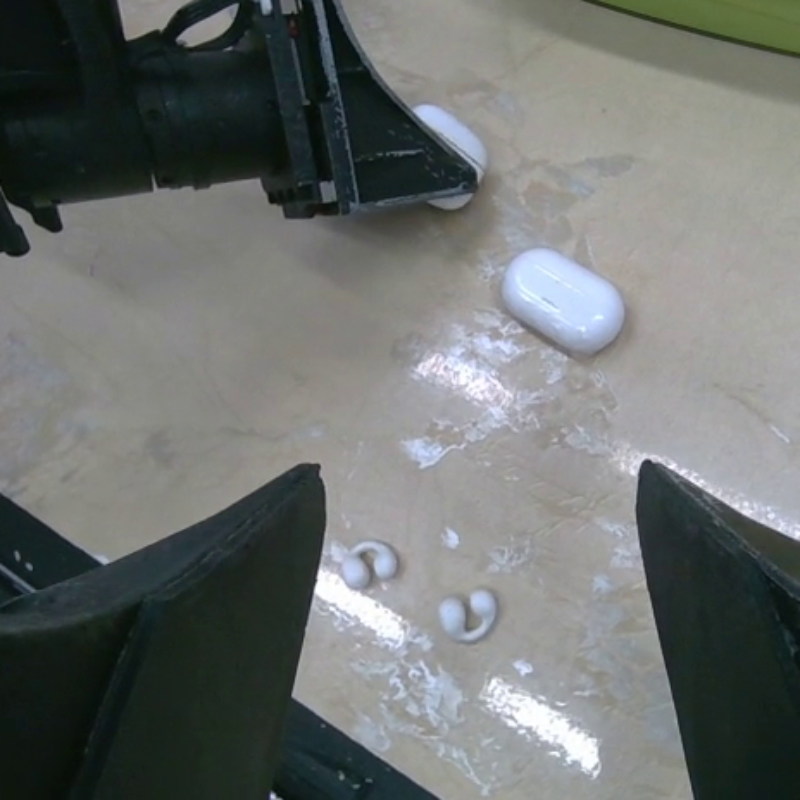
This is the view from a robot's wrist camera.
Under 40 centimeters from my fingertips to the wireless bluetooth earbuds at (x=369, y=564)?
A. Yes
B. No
A

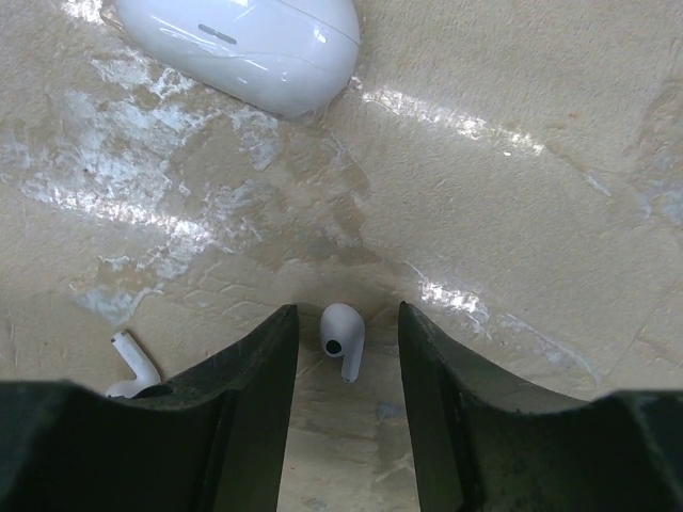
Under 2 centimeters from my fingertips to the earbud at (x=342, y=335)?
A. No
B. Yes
B

